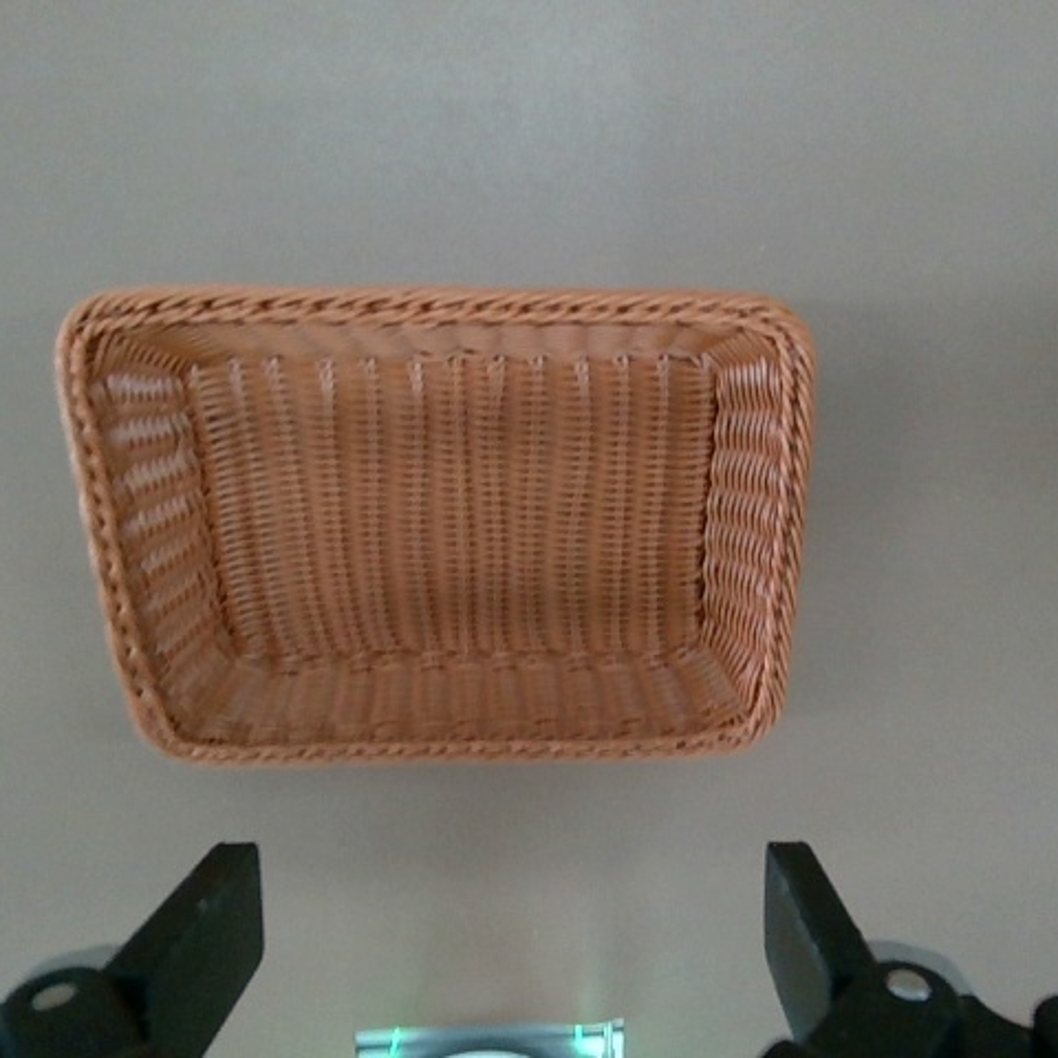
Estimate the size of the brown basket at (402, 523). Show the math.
Real size ≈ 34.2 cm
Edge pixels: (87, 525), (801, 525)
Size in the image = 801 − 87 = 714 px
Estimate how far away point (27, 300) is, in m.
0.419
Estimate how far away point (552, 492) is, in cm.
46.8
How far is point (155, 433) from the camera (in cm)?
42.1
